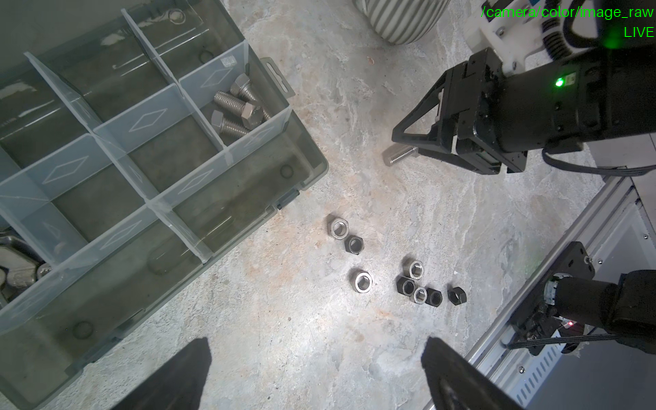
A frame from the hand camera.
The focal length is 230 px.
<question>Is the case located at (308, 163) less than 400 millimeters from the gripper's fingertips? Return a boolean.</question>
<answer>True</answer>
